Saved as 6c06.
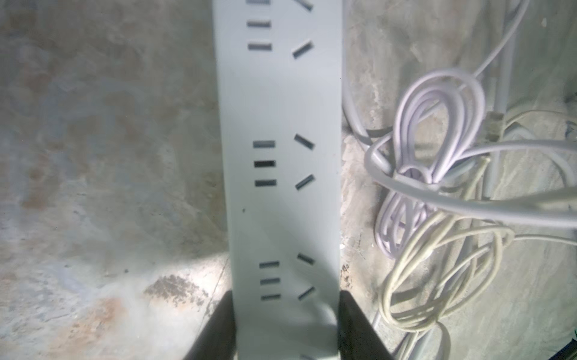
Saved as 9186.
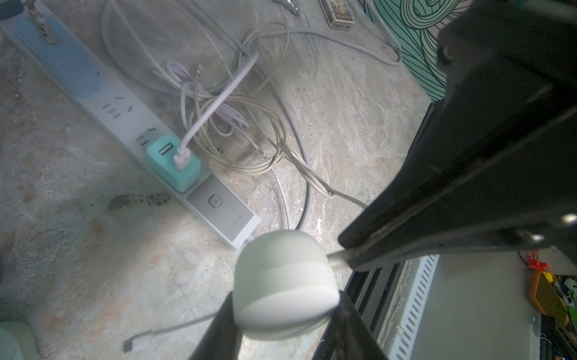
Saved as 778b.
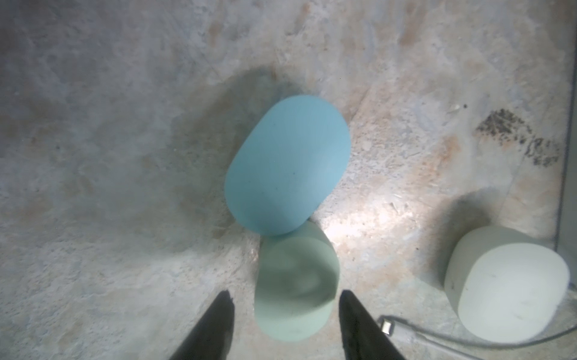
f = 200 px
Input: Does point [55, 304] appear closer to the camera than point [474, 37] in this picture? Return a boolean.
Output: false
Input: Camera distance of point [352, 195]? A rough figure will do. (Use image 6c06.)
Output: roughly 6 inches
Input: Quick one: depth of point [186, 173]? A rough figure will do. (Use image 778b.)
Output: roughly 4 inches
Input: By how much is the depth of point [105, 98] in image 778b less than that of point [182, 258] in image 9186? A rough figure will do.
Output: 5 inches
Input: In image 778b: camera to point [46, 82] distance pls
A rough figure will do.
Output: roughly 4 inches
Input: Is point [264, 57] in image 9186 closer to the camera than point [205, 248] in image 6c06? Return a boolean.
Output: false
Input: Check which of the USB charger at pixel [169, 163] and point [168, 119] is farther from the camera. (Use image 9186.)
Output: point [168, 119]
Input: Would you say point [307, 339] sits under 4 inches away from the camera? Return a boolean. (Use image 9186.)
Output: false
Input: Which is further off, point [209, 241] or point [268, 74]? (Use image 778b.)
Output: point [209, 241]
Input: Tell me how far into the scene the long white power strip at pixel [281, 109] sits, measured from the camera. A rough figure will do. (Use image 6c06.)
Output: roughly 3 inches
